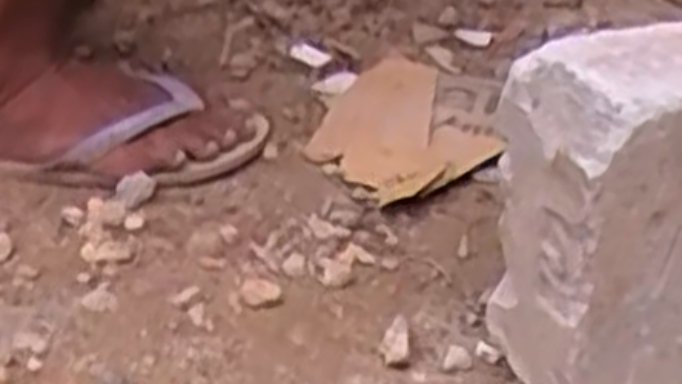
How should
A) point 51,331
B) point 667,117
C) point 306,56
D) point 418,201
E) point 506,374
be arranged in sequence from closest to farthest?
point 667,117 < point 506,374 < point 51,331 < point 418,201 < point 306,56

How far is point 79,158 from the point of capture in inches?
37.99

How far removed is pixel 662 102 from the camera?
0.59 meters

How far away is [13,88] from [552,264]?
51.0 centimetres

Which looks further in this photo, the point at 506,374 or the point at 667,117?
the point at 506,374

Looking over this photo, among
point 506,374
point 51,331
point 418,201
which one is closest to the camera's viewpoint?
point 506,374

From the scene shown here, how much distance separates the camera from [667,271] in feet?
2.08

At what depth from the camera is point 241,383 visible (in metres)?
0.76

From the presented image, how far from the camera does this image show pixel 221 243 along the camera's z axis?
900 mm

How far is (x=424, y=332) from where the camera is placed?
78.0cm

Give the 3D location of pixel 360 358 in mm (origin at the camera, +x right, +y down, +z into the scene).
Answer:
(13, 110, 764)

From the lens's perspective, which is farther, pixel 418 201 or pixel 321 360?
pixel 418 201

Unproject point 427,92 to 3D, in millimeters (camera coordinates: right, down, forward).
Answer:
(79, -89, 1058)

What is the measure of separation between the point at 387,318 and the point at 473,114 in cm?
27.9

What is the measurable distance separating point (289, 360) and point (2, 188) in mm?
336

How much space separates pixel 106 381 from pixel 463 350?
0.23m

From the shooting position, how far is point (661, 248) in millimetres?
624

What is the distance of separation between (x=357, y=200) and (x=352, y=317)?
0.16 metres

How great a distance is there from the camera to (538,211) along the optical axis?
2.111 feet

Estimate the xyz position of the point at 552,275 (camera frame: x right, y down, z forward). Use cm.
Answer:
(11.7, 4.7, 64.2)

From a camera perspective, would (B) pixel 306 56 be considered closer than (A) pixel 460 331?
No

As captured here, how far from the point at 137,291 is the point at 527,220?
323 mm

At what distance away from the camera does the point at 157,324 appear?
0.82 meters
